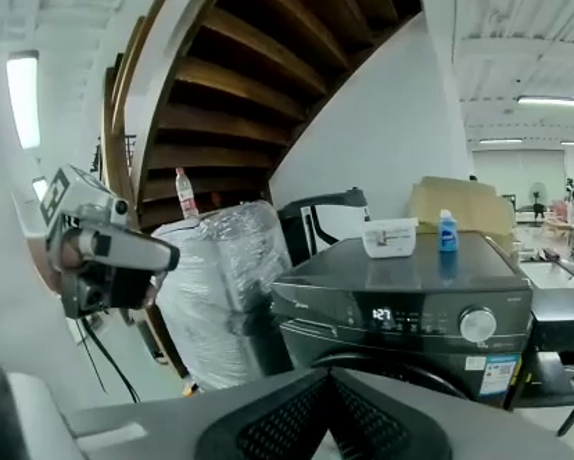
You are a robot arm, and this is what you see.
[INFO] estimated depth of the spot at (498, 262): 12.3 inches
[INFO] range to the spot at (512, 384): 7.5 inches
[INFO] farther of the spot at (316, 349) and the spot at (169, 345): The spot at (169, 345)
